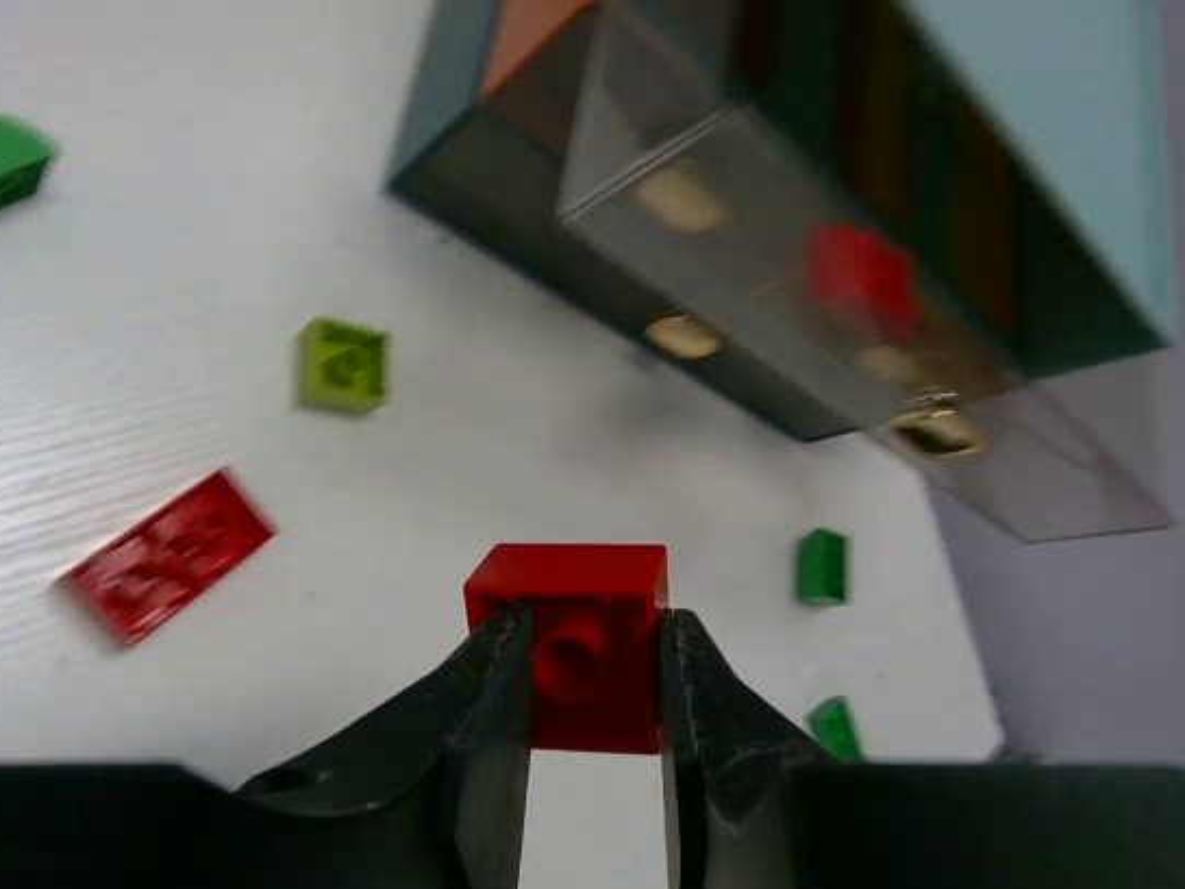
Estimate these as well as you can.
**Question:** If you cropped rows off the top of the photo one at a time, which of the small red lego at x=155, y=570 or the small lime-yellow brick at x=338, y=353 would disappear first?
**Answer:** the small lime-yellow brick

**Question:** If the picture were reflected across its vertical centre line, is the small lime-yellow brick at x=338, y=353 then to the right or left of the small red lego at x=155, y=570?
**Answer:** left

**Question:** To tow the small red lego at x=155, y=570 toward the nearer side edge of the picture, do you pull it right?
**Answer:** no

